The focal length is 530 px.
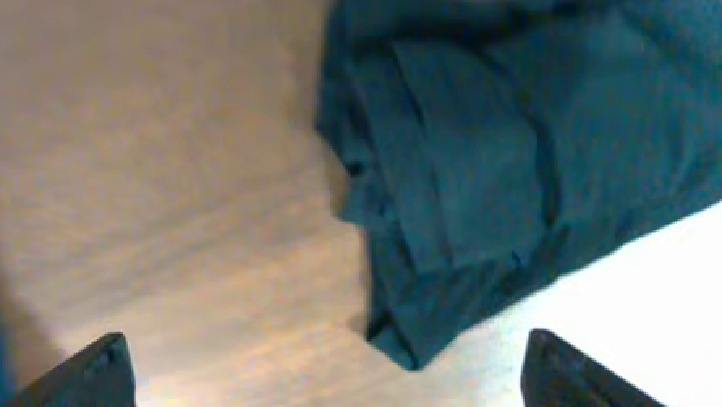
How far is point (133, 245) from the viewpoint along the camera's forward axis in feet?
1.03

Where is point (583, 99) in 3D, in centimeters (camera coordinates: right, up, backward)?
(13.8, 6.5, -33.0)

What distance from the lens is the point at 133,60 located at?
30.5 cm

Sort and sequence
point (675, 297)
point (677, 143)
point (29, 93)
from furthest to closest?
point (675, 297) → point (677, 143) → point (29, 93)

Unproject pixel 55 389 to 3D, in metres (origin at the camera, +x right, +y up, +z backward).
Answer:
(-0.042, -0.025, -0.070)

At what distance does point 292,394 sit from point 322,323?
1.93 inches

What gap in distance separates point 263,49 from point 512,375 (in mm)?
265

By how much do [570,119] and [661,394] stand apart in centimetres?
20.3

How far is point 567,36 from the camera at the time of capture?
1.093 feet

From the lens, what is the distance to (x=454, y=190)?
0.32 meters

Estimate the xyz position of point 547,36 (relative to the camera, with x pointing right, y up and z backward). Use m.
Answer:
(0.117, 0.105, -0.331)

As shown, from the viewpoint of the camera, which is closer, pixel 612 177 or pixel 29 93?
pixel 29 93

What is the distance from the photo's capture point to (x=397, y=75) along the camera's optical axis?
0.30 metres

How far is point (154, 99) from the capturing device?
30.9 centimetres

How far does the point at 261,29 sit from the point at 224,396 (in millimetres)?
228

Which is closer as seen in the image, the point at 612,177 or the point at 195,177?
the point at 195,177

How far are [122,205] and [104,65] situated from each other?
3.33 inches

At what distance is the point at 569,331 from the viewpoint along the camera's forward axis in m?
0.36

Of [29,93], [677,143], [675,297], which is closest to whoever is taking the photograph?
[29,93]

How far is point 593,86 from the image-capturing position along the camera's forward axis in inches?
13.10

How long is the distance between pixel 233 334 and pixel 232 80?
157mm

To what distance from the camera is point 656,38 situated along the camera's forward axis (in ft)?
1.14
